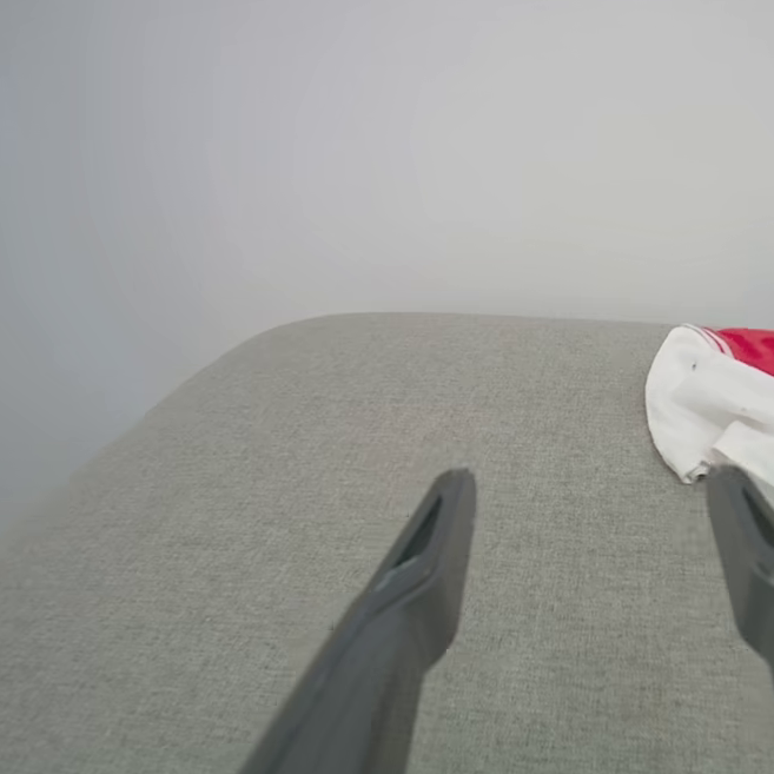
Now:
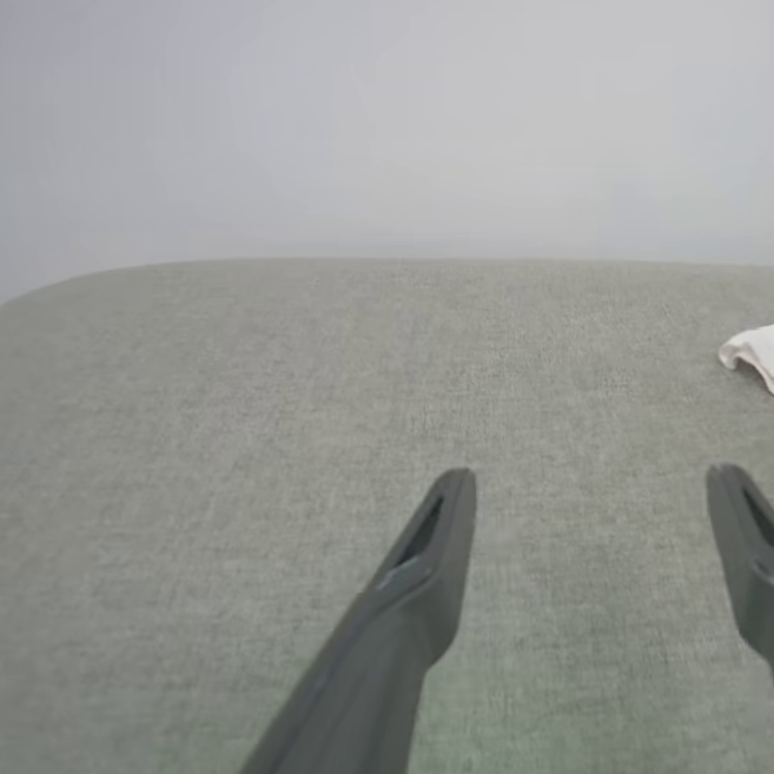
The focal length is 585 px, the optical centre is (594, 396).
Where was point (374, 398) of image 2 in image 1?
[513, 406]
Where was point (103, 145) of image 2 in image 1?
[338, 228]
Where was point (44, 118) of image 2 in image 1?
[302, 207]
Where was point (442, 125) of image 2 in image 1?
[578, 219]
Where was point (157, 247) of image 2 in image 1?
[362, 302]
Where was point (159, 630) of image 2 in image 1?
[379, 521]
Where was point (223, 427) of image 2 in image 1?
[417, 416]
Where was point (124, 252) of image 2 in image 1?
[339, 304]
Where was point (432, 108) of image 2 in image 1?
[572, 207]
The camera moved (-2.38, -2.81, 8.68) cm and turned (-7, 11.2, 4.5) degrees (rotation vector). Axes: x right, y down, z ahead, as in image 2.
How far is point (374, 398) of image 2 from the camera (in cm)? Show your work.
In image 1: (513, 406)
Lens distortion: small
With the camera's turn undone = (513, 406) rotated by (7, -11.2, -4.5) degrees = (389, 344)
Disparity in y = 344 − 398 = -54 px
Pixels from centre = 344 − 396 = -52 px
Depth = (focal length × move down − pixels from centre × move ahead) ÷ disparity = (585 × (-2.81) − (-52) × 8.68) ÷ (-54) = (-1643.85 − (-451.36)) ÷ (-54) = -1192.49 ÷ (-54) = 22.1 cm
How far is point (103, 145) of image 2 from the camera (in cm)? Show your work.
In image 1: (338, 228)
Lens distortion: too large to triangulate
Depth by eye ≈ 38.3 cm
